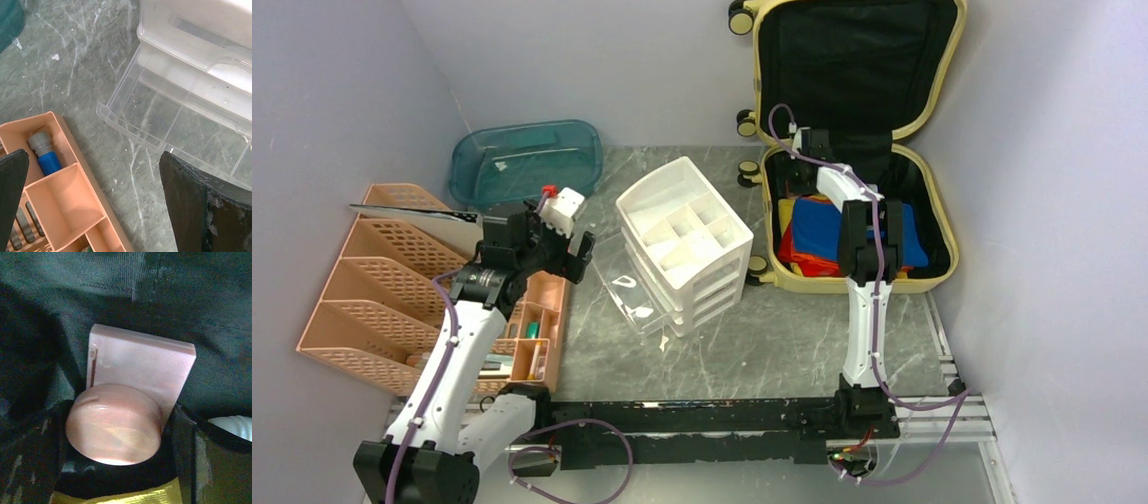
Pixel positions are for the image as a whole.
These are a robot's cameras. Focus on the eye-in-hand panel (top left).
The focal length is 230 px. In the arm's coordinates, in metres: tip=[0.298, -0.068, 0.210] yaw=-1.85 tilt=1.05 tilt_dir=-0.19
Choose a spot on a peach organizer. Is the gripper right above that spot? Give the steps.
Peach organizer: at (58, 205)
Going straight down, the gripper lands at: (117, 159)
Gap right in the picture ≈ -0.082 m
Gap up in the picture ≈ -0.066 m
Picture right, in the arm's axes = (cos(yaw), sin(yaw)) = (cos(-1.85), sin(-1.85)) = (-0.276, -0.961)
Picture up, in the arm's axes = (-sin(yaw), cos(yaw)) = (0.961, -0.276)
Move = gap right * picture right + gap up * picture up = -0.082 * (-0.276, -0.961) + (-0.066) * (0.961, -0.276) = (-0.041, 0.097) m
New position = tip + move = (0.298, -0.068) + (-0.041, 0.097) = (0.257, 0.029) m
Length of the move = sqrt((-0.041)^2 + 0.097^2) = 0.105 m
Lined up (within 0.02 m)? 0.105 >= 0.02, so no
